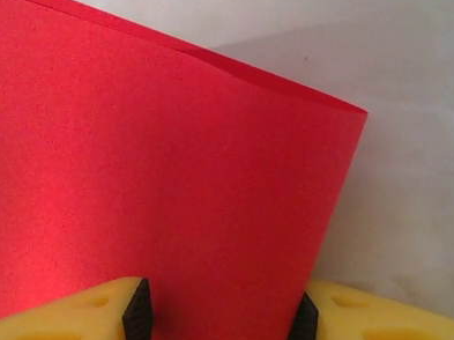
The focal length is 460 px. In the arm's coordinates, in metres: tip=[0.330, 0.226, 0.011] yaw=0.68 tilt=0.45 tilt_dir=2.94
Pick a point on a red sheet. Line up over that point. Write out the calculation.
Red sheet: at (112, 150)
Where the gripper would land: (222, 299)
Gap right in the picture ≈ -0.024 m
Gap up in the picture ≈ 0.029 m
Picture right, in the arm's axes = (cos(yaw), sin(yaw)) = (cos(0.68), sin(0.68)) = (0.778, 0.629)
Picture up, in the arm's axes = (-sin(yaw), cos(yaw)) = (-0.629, 0.778)
Move = gap right * picture right + gap up * picture up = -0.024 * (0.778, 0.629) + 0.029 * (-0.629, 0.778) = (-0.037, 0.007) m
New position = tip + move = (0.330, 0.226) + (-0.037, 0.007) = (0.293, 0.233) m
Length of the move = sqrt((-0.037)^2 + 0.007^2) = 0.038 m
Lined up before the move (within 0.02 m)? 0.038 >= 0.02, so no
